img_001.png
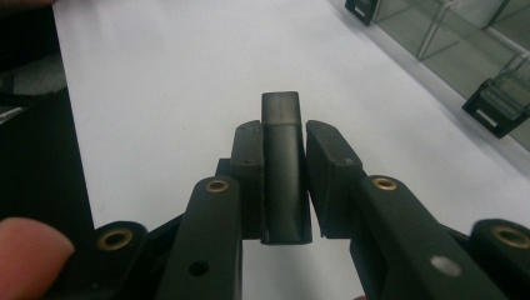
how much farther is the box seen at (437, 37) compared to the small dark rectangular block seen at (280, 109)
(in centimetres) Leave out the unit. 4.9
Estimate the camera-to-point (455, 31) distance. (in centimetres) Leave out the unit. 15.0
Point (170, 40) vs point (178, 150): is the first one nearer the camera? no
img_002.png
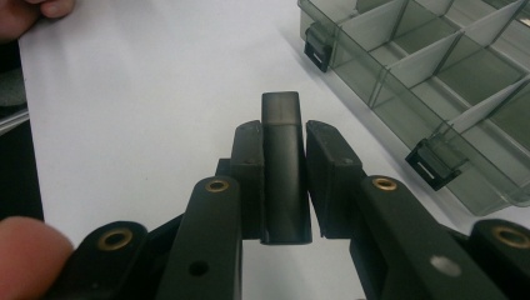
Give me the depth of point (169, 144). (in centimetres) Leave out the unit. 19.9
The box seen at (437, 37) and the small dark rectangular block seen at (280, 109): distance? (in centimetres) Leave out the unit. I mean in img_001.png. 12.1
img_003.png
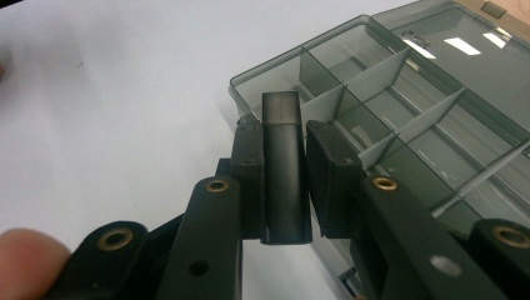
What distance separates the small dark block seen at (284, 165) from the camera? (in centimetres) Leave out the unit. 10.1
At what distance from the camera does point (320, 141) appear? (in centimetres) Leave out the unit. 9.0
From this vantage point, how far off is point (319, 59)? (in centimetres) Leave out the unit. 22.8
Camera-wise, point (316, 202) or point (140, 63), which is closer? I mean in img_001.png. point (316, 202)
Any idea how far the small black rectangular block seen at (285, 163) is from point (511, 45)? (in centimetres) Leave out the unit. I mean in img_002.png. 24.1
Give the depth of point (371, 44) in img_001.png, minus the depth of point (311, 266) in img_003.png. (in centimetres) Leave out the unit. 3.1
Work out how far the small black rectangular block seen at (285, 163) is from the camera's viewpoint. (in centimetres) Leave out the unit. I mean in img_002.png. 10.1
